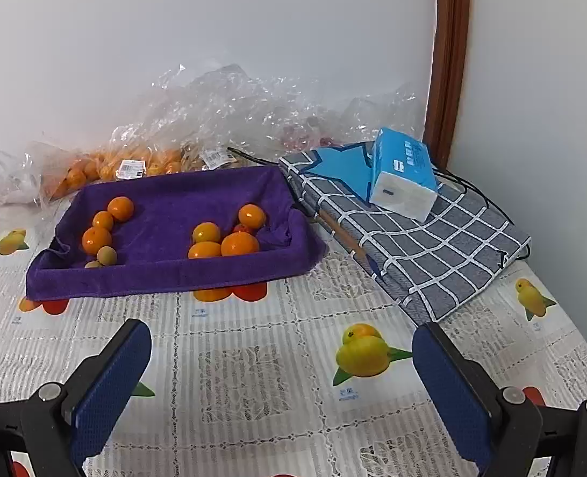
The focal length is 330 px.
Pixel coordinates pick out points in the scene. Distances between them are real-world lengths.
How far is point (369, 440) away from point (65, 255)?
0.40 meters

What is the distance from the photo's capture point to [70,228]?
395mm

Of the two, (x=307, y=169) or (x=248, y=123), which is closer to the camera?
(x=307, y=169)

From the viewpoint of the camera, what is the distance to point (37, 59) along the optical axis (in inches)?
17.50

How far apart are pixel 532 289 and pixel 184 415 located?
431 millimetres

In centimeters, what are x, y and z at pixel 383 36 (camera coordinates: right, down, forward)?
(18.9, -41.2, 57.3)

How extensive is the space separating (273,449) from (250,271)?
19.0 cm

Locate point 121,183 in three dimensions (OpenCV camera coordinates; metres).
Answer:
(-0.274, -0.088, 0.472)

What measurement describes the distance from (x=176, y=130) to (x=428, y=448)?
60.4 cm

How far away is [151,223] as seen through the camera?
442 mm

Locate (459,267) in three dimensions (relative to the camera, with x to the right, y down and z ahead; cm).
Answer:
(20.1, 3.5, 36.4)

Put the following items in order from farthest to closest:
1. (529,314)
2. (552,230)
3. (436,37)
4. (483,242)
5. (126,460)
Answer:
(436,37) → (552,230) → (483,242) → (529,314) → (126,460)

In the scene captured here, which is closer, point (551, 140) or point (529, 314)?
point (529, 314)

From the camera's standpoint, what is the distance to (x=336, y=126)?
0.61 metres

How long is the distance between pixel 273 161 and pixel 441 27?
1.553ft

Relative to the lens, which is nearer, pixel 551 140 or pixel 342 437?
pixel 342 437

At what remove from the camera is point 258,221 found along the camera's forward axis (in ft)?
1.39

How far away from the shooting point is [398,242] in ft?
1.27

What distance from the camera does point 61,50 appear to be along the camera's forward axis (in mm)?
453

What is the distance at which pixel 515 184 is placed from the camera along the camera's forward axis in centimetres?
52.3

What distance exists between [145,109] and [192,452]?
0.57 meters

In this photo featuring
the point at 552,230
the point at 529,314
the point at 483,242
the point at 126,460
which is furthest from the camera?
the point at 552,230

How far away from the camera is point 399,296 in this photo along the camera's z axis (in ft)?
1.10
